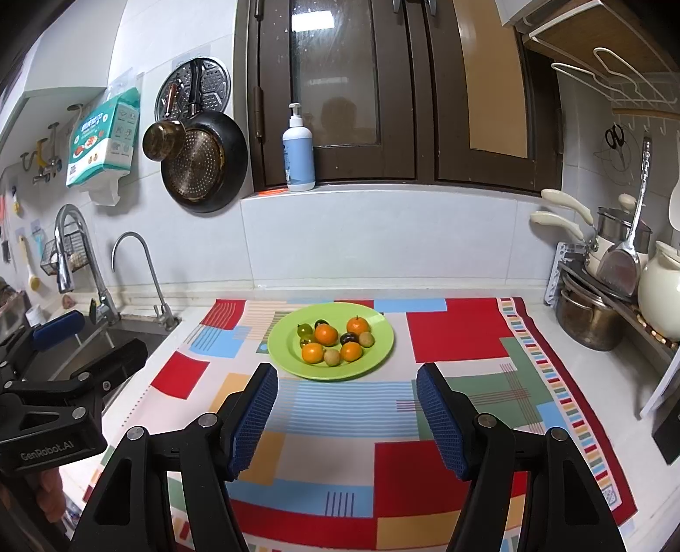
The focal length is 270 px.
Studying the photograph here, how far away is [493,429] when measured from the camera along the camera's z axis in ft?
0.204

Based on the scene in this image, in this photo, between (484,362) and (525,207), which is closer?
(484,362)

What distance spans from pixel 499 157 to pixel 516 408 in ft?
1.705

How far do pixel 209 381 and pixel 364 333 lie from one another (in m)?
0.276

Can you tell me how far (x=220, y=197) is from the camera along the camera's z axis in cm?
50.1

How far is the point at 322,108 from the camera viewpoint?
51.3 centimetres

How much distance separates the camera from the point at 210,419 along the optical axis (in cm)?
6.9

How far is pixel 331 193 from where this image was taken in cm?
50.8

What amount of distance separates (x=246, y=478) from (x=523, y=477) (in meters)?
0.327

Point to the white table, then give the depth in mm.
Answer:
(561, 339), 401 mm

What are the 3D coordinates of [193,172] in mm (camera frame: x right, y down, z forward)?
(-301, -218, 462)

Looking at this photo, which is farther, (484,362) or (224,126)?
(224,126)

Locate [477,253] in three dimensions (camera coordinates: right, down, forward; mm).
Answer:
(297, -53, 526)

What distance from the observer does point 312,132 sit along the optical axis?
0.537m

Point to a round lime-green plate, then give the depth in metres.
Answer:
(382, 344), 0.433 metres

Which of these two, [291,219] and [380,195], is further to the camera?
[291,219]

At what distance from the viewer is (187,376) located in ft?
1.270

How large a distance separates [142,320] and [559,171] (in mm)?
1182

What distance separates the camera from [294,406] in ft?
1.105
